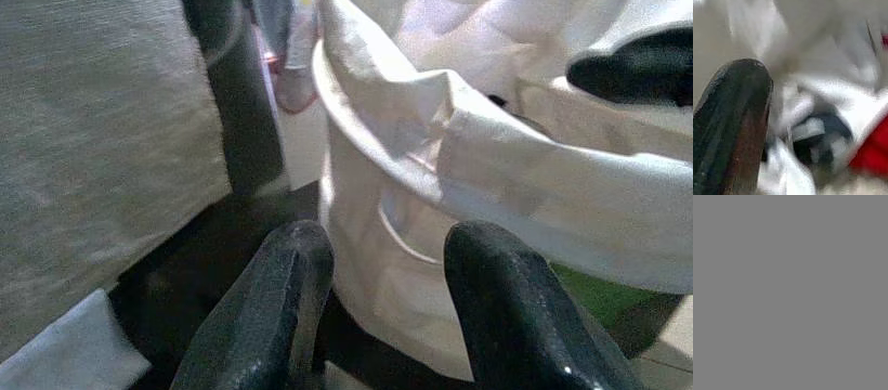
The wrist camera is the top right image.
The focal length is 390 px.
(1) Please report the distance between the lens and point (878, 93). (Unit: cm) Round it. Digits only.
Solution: 39
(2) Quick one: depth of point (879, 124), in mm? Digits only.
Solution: 382
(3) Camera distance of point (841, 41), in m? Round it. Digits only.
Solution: 0.43
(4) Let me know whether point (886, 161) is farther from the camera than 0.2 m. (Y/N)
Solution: Y.
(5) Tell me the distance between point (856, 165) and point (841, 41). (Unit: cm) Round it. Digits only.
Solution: 13
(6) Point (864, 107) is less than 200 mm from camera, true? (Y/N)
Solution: N.
